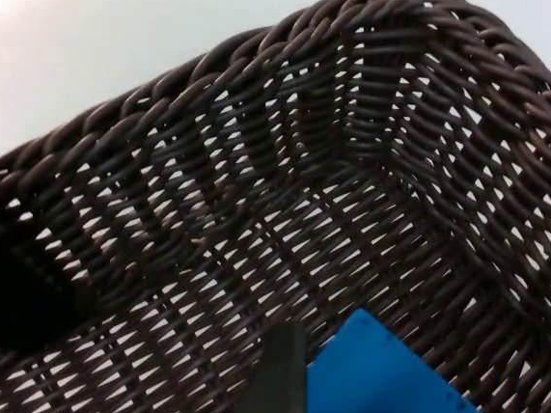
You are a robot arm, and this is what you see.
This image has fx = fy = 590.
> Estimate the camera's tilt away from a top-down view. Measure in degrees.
27
